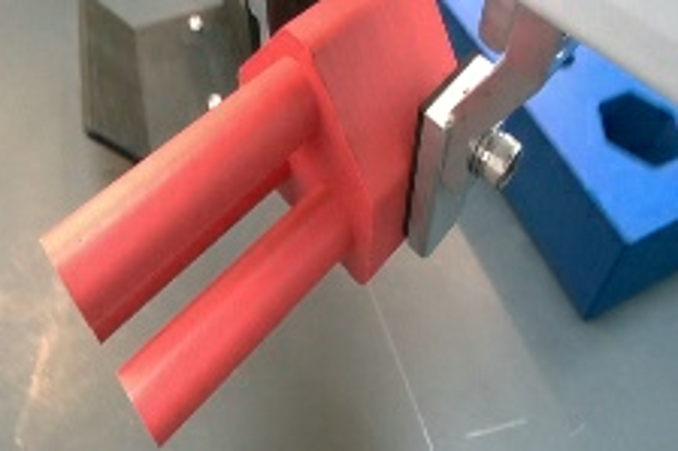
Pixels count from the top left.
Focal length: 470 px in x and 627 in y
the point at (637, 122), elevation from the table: 3.8 cm
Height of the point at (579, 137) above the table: 5.0 cm
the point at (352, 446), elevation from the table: 0.0 cm
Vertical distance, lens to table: 21.0 cm
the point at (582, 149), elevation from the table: 5.0 cm
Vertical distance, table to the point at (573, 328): 0.0 cm
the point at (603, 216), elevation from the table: 4.7 cm
